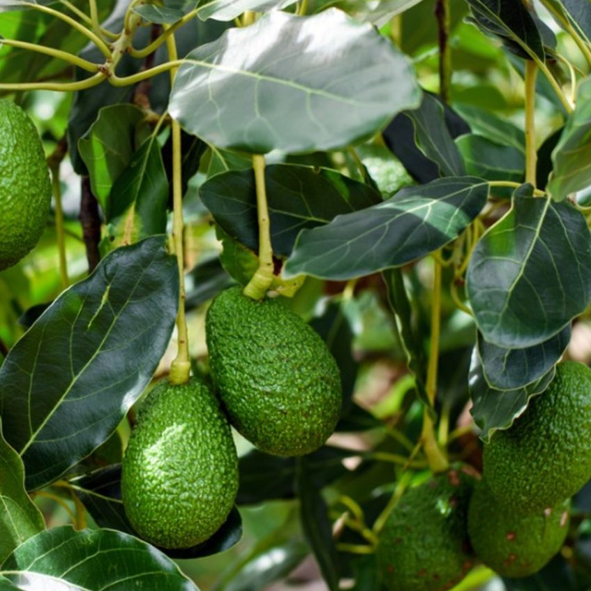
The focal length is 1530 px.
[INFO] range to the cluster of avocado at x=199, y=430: 32.3 inches
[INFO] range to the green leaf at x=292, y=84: 28.0 inches
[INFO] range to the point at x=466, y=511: 40.3 inches
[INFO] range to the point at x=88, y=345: 33.4 inches
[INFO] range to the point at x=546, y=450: 33.1 inches
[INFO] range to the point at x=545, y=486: 33.4 inches
